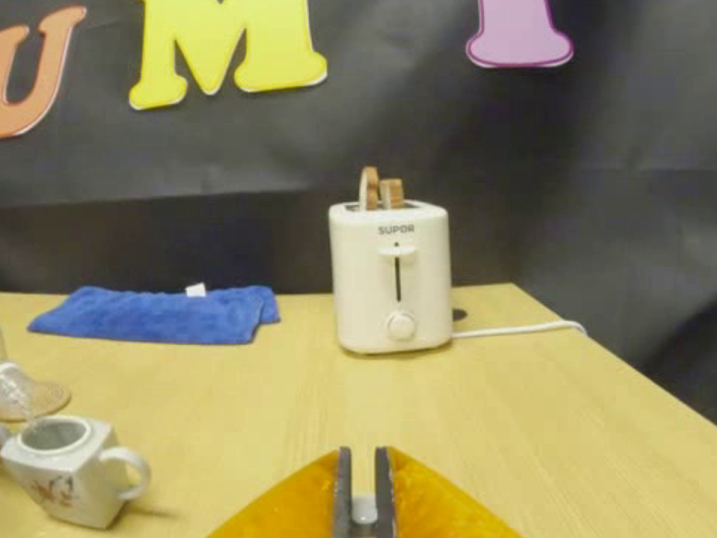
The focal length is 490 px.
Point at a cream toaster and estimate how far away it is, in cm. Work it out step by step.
Position in the image: (391, 275)
Edges: (332, 265), (450, 255)
Span in pixels = √((450 - 332)² + (265 - 255)²) = 118 px
Physical span ≈ 12.4 cm
Distance = focal length · physical span / span in pixels = 490 · 12.4 / 118 = 51.5 cm
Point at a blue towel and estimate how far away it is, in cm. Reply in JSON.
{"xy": [156, 312], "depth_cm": 66.1}
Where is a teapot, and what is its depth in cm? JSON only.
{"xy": [70, 465], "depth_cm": 19.9}
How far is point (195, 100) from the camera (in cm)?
75.5
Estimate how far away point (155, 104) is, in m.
0.771
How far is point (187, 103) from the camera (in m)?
0.758
